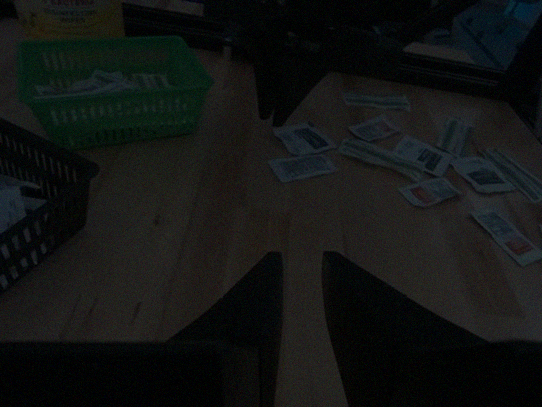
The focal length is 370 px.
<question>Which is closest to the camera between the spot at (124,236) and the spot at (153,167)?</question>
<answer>the spot at (124,236)</answer>
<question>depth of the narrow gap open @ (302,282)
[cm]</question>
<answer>approximately 26.0 centimetres</answer>
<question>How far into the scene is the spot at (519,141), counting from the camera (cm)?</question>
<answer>approximately 45.6 centimetres</answer>
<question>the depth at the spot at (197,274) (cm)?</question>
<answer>approximately 25.3 centimetres</answer>
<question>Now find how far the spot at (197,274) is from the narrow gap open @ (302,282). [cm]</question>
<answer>approximately 7.4 centimetres</answer>
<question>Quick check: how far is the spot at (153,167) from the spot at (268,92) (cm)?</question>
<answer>approximately 12.2 centimetres</answer>
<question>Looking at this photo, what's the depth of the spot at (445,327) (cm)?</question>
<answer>approximately 6.3 centimetres</answer>
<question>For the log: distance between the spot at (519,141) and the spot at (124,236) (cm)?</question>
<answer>approximately 47.2 centimetres</answer>
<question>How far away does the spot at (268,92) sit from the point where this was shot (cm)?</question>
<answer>approximately 32.3 centimetres</answer>
